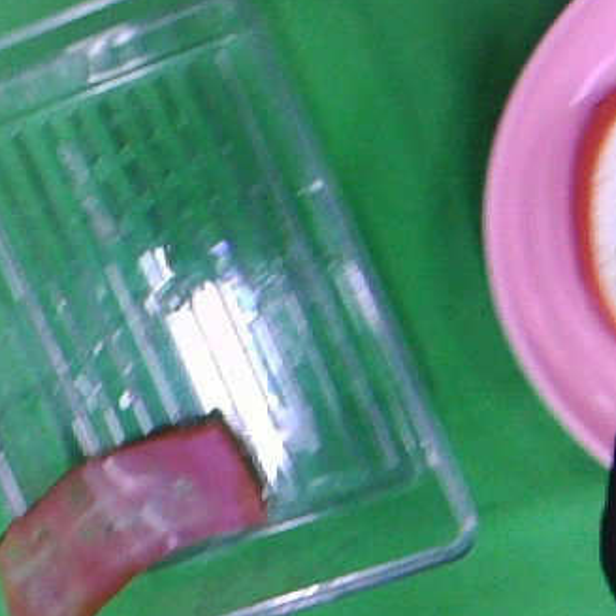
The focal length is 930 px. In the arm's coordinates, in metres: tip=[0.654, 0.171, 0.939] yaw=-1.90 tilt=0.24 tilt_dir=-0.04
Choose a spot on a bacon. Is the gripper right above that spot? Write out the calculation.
Bacon: pixel (129, 526)
Going straight down, the gripper lands at: (263, 264)
Offset right in the image: about -0.045 m
Offset up in the image: about -0.094 m
Image right, in the arm's axes = (cos(yaw), sin(yaw)) = (cos(-1.90), sin(-1.90)) = (-0.323, -0.946)
Image up, in the arm's axes = (-sin(yaw), cos(yaw)) = (0.946, -0.323)
Move = offset right * image right + offset up * image up = -0.045 * (-0.323, -0.946) + (-0.094) * (0.946, -0.323) = (-0.074, 0.073) m
New position = tip + move = (0.654, 0.171) + (-0.074, 0.073) = (0.580, 0.244) m
Distance to move = sqrt((-0.074)^2 + 0.073^2) = 0.104 m
Lined up (within 0.02 m)? 0.104 >= 0.02, so no
